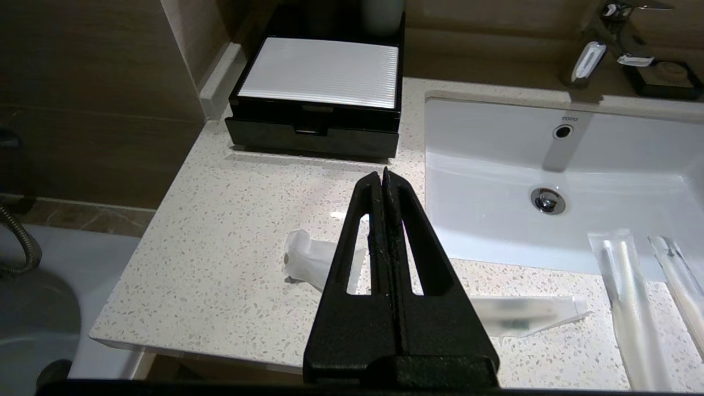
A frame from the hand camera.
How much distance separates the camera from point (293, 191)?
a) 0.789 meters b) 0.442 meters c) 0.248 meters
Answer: b)
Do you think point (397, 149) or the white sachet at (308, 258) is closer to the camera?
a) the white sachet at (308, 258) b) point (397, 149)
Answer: a)
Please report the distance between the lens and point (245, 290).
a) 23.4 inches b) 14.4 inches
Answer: b)
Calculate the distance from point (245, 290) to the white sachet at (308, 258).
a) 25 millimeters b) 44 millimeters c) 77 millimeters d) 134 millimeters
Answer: c)
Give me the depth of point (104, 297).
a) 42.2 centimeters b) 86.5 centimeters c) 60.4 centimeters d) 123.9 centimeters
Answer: c)
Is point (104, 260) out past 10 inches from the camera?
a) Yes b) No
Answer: a)
